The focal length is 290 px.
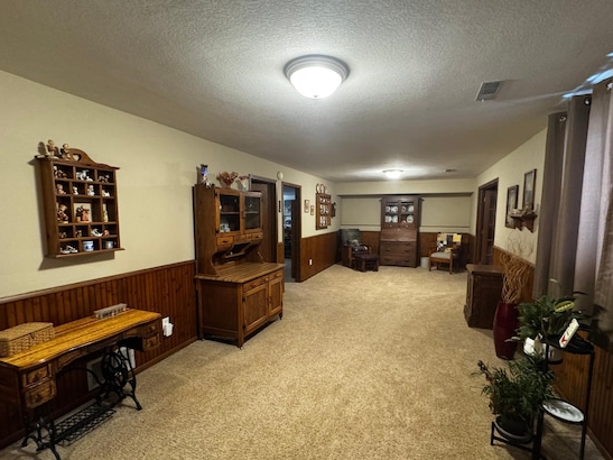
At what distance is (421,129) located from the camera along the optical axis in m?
2.92

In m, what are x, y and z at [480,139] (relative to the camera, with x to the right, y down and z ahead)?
(1.99, -1.02, 3.23)

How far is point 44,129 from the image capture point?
6.88ft

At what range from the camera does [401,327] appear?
11.6 ft

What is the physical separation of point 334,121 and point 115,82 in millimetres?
1669

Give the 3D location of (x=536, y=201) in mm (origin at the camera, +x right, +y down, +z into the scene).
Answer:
(2281, -276, 2755)

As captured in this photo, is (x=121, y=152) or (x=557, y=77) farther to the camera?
(x=121, y=152)

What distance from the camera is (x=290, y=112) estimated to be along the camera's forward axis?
252 cm

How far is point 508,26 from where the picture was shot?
4.28 ft

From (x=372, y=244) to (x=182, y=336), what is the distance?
5877 millimetres

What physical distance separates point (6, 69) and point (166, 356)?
2.48 meters

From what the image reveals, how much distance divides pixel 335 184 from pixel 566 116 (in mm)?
5708

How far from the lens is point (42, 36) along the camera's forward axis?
1516 millimetres

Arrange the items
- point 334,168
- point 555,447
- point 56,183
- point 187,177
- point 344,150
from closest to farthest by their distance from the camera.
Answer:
point 555,447, point 56,183, point 187,177, point 344,150, point 334,168

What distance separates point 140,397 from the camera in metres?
2.27

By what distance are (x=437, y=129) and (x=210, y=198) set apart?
2.46m

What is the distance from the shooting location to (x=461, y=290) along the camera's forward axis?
5.23 m

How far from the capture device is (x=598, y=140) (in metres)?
1.74

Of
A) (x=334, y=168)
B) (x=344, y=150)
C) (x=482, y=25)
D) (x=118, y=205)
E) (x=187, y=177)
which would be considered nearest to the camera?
(x=482, y=25)

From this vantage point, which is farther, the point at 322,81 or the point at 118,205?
the point at 118,205

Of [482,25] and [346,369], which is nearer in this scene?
[482,25]

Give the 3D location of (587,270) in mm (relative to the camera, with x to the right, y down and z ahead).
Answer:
(1816, 267, 1755)

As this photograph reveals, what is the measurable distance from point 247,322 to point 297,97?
2303 millimetres
